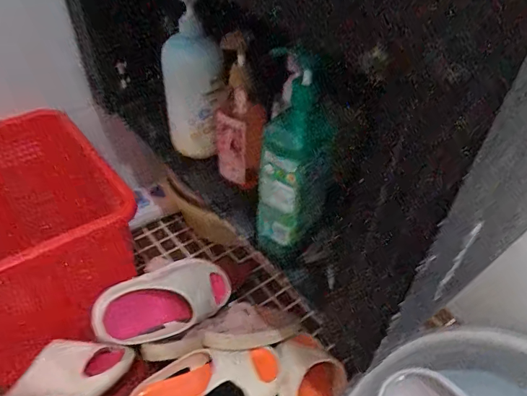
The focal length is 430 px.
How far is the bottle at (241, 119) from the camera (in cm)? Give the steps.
Edges: (241, 32), (241, 188)
Actual size ≈ 23.7 cm
Apparent size = 188 - 32 = 156 px
Distance = focal length · actual size / apparent size = 430 · 23.7 / 156 = 65.3 cm
